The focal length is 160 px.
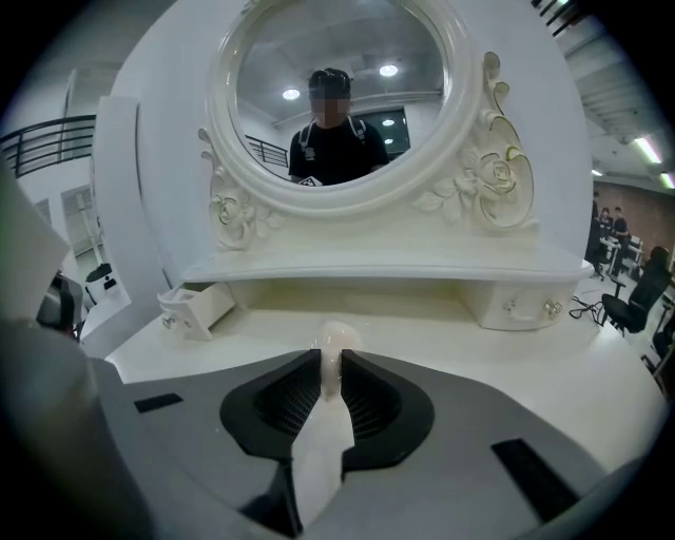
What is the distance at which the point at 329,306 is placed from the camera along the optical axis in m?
0.27

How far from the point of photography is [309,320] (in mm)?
242

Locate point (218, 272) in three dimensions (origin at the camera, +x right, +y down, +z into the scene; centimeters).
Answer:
(-20.1, 0.5, 23.4)

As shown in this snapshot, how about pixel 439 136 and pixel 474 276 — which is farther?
pixel 439 136

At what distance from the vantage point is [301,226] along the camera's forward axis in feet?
0.94

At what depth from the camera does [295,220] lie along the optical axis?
28.6cm

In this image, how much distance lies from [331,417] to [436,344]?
0.14 m

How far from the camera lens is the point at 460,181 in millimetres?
183

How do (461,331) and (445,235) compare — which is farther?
(445,235)

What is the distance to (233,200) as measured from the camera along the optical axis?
29.5cm

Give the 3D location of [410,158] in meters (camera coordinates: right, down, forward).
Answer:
(0.107, -0.162, 0.191)

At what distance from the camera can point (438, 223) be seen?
0.22 m

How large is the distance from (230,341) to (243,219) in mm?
249

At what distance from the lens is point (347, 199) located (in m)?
0.24

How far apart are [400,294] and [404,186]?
0.571ft

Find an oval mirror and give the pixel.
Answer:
[339, 95]

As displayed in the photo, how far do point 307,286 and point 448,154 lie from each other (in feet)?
1.06
